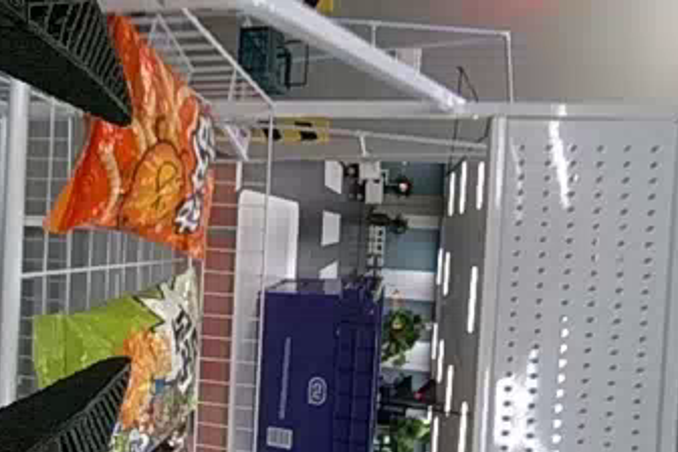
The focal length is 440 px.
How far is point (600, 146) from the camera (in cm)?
44.1
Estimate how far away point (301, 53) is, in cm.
211.3
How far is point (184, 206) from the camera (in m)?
0.407
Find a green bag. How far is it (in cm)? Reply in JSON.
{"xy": [71, 342], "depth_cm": 29.5}
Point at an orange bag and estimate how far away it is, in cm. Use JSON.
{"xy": [152, 160], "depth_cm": 33.3}
